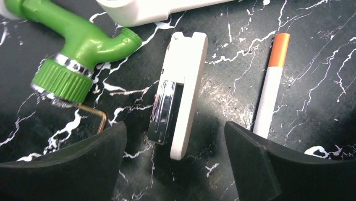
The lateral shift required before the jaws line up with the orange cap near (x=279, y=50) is 0.091 m right.
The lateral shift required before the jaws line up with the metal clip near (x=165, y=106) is 0.009 m left.
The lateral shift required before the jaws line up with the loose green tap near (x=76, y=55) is 0.077 m left.
